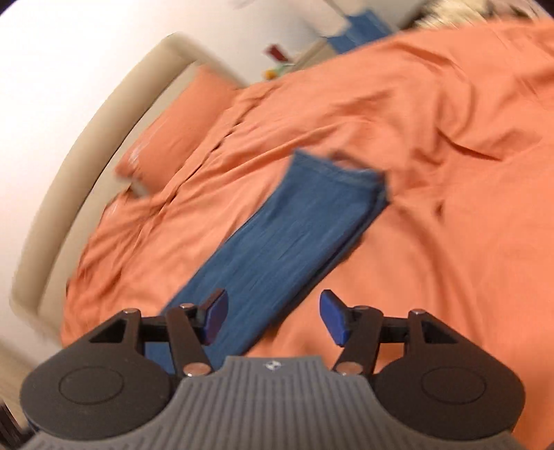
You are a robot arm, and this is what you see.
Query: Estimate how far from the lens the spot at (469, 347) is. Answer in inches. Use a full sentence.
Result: The spot at (469, 347) lies at roughly 2.1 inches from the camera.
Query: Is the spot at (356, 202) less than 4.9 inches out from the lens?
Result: No.
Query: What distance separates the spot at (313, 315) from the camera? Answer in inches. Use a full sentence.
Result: Measured from the camera, the spot at (313, 315) is 8.4 inches away.
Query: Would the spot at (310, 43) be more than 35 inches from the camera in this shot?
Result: Yes.
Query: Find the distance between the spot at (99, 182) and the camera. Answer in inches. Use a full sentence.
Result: The spot at (99, 182) sits 42.6 inches from the camera.
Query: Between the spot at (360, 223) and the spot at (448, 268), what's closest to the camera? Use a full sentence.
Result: Of the spot at (360, 223) and the spot at (448, 268), the lower depth value goes to the spot at (448, 268).
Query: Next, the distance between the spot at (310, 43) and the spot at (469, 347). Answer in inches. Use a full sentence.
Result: A string stretched from the spot at (310, 43) to the spot at (469, 347) would measure 76.5 inches.
